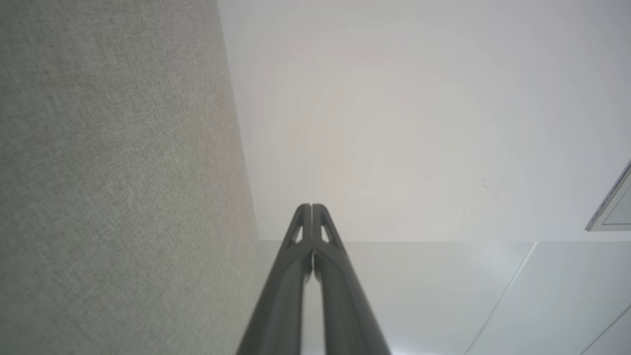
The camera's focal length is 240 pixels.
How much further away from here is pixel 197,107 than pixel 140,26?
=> Approximately 9.3 cm.
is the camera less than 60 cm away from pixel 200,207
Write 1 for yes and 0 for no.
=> 1
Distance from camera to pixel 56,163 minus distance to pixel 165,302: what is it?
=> Approximately -8.3 cm.
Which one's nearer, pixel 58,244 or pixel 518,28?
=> Pixel 58,244.
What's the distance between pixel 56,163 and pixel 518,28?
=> Approximately 66.0 cm.
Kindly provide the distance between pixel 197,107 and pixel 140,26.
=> Approximately 9.8 cm.
